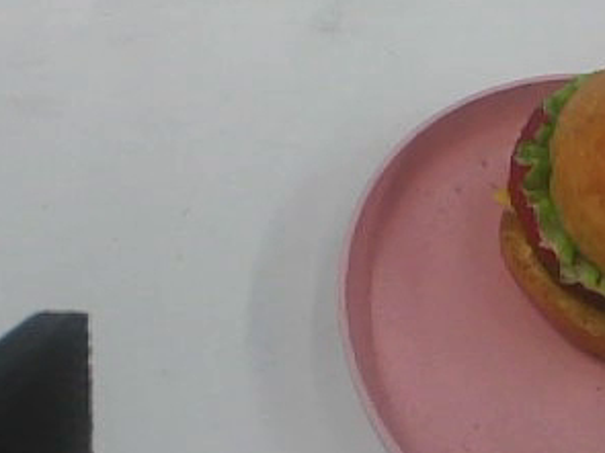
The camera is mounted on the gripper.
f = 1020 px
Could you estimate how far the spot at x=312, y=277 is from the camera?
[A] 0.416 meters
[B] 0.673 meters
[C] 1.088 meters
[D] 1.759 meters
[A] 0.416 meters

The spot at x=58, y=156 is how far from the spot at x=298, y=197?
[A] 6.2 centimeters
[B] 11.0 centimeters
[B] 11.0 centimeters

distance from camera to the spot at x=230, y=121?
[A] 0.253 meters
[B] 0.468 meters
[B] 0.468 meters

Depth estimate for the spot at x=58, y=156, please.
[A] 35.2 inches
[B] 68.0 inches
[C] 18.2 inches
[C] 18.2 inches

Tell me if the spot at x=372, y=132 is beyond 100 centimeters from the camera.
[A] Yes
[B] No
[B] No

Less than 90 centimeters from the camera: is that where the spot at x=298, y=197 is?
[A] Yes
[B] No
[A] Yes

